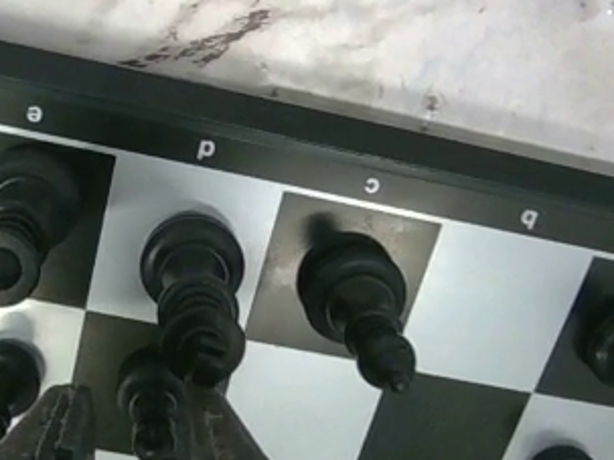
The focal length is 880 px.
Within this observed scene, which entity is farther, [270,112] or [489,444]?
[489,444]

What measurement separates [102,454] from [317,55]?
93 mm

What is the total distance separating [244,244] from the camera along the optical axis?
0.554 feet

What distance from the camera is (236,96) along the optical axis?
16.1 centimetres

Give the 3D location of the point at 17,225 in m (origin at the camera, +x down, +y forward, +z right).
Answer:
(-0.001, 0.131, -0.045)

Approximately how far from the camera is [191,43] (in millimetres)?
171

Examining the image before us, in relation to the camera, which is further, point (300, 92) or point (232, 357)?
point (300, 92)

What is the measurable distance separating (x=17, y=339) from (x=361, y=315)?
0.222 ft

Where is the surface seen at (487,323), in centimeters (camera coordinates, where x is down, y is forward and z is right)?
(1.9, 18.4, 3.5)

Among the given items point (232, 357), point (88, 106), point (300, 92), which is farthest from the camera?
point (300, 92)

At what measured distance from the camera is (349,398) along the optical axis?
185 millimetres

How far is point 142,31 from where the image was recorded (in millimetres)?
169

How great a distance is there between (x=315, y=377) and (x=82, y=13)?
0.281ft

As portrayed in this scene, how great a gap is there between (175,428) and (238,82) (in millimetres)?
69

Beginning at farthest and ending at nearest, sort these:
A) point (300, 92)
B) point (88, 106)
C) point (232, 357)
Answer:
point (300, 92) → point (88, 106) → point (232, 357)

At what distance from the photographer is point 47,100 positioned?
0.502 feet

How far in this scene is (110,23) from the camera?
0.17 m

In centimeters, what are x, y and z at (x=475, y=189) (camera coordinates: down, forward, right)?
(-0.7, 17.3, 3.1)

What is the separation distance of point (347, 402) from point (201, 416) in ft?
0.21

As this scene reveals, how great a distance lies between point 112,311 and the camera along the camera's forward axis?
0.554 feet

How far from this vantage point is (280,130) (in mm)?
163
